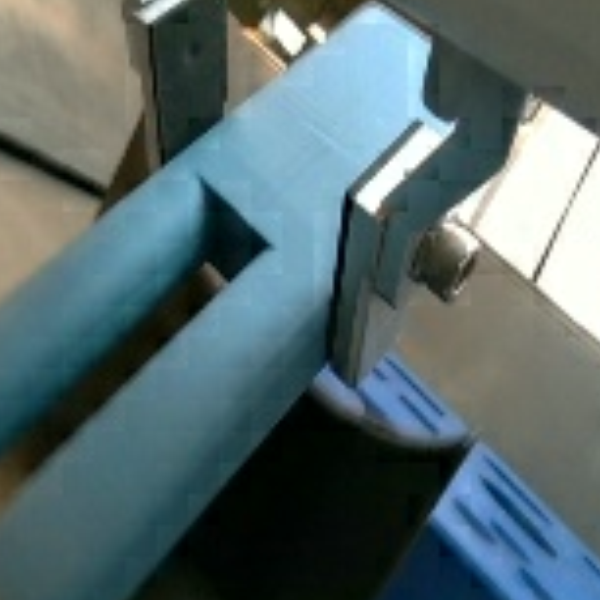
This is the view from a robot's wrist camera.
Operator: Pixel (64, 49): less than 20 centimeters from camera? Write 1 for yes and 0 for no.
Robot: 0
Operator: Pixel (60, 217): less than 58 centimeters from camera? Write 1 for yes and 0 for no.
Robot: 1
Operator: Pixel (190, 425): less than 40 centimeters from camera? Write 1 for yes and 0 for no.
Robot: 1
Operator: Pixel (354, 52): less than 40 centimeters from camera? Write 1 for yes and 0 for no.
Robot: 1
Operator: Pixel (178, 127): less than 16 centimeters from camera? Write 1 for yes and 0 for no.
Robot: 0
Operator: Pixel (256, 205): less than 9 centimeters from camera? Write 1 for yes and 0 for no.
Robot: 0
